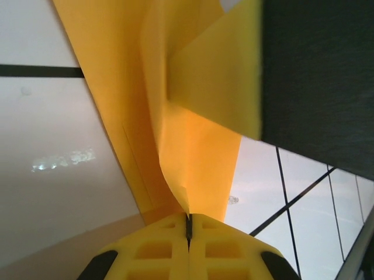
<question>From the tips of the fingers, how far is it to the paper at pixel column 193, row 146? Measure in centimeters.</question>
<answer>3.8 cm.</answer>
